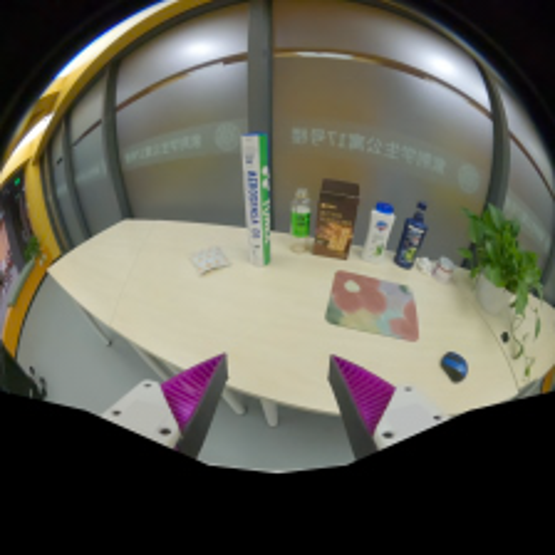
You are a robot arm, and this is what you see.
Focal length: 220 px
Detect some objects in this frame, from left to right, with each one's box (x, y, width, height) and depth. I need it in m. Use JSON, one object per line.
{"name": "white packet", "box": [191, 245, 39, 30], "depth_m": 0.682}
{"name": "white bottle", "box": [290, 188, 22, 65], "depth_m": 0.623}
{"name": "clear green-label bottle", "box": [290, 206, 20, 32], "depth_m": 0.649}
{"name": "brown box", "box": [312, 178, 47, 82], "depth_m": 0.567}
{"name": "floral mouse pad", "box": [325, 270, 94, 72], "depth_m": 0.545}
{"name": "white bottle", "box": [362, 203, 34, 60], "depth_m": 0.575}
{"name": "dark blue bottle", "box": [394, 203, 35, 67], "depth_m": 0.563}
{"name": "small white container", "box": [434, 258, 19, 24], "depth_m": 0.569}

